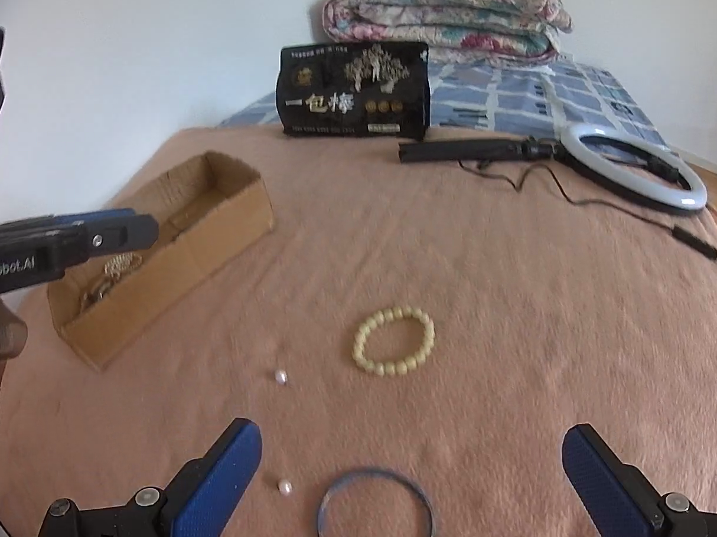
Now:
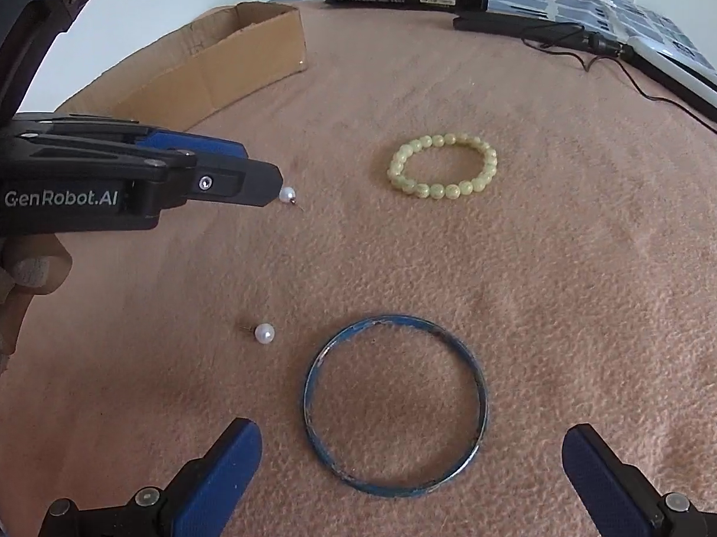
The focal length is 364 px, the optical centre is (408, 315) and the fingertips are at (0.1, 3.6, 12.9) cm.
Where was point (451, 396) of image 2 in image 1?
[410, 517]
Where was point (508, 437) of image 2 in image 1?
out of view
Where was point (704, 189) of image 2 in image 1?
[620, 300]
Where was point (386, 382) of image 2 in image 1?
[368, 514]
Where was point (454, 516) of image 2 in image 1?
out of view
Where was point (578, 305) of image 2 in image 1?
[496, 444]
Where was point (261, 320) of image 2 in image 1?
[280, 476]
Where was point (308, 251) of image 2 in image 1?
[303, 425]
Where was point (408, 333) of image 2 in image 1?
[379, 481]
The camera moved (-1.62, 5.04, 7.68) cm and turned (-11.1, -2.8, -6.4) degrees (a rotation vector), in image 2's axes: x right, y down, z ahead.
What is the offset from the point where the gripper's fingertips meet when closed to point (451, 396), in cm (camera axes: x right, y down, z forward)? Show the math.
Match in image 1: (410, 517)
Lens distortion: too large to triangulate
Depth: about 13.3 cm
Right of the camera = (x - centre x) * depth / focal length = (451 - 408) * 13.3 / 364 = 1.6 cm
Down from the camera = (y - centre y) * depth / focal length = (396 - 315) * 13.3 / 364 = 3.0 cm
From the fingertips = (right, down, depth) - fingertips = (1.6, 3.0, 13.3) - (0.1, 3.6, 12.9) = (1.5, -0.6, 0.4) cm
Between the fingers? maybe
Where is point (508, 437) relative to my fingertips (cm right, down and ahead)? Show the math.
Match in image 1: out of view, so can't triangulate
Depth: about 12.6 cm
Right of the camera: about 3.7 cm
Down from the camera: about 4.5 cm
From the fingertips = (right, down, depth) - fingertips = (3.7, 4.5, 12.6) - (0.1, 3.6, 12.9) = (3.6, 0.9, -0.3) cm
Between the fingers? maybe
